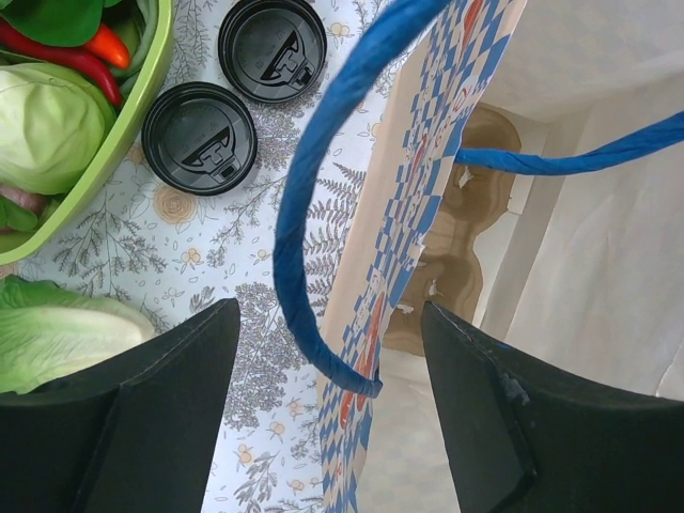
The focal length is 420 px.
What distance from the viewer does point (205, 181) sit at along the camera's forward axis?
14.16 inches

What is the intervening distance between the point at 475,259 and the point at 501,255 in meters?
0.056

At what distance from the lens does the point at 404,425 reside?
43.1 centimetres

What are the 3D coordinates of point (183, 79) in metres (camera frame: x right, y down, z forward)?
(-0.134, -0.161, 0.370)

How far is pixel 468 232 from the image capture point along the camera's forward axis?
0.356 m

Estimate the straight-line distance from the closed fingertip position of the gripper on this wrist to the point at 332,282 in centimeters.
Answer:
25.6

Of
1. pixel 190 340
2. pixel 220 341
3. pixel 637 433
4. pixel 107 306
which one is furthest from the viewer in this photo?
pixel 107 306

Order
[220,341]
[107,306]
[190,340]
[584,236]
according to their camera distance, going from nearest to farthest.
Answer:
1. [190,340]
2. [220,341]
3. [584,236]
4. [107,306]

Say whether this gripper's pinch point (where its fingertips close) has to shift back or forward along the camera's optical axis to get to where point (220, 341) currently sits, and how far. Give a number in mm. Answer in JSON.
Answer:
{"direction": "back", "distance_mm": 22}

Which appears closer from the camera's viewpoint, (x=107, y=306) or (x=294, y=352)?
(x=107, y=306)

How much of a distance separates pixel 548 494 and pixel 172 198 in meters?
0.381

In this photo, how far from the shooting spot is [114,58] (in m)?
0.304

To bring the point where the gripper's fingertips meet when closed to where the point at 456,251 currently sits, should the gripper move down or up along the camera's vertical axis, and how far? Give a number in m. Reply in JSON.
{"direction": "up", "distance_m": 0.025}

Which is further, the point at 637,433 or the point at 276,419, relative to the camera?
the point at 276,419

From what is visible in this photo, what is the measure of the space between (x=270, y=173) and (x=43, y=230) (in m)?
0.186

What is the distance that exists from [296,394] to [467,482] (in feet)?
1.112

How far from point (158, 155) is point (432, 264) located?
0.256 m

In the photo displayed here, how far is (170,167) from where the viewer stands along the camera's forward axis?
355 millimetres

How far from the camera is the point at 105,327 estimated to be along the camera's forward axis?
1.089 feet

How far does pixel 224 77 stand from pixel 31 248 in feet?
0.690

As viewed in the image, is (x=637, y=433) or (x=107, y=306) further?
(x=107, y=306)

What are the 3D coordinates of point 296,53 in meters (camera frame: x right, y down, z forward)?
(-0.032, -0.180, 0.364)

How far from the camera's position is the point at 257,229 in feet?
1.292

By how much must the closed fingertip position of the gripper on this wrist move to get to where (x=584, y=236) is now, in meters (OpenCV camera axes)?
(0.184, -0.035, 0.153)

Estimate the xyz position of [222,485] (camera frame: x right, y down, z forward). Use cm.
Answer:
(-11.6, 23.6, 43.6)

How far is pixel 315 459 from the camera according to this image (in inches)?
17.10

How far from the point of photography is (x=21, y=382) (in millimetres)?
311
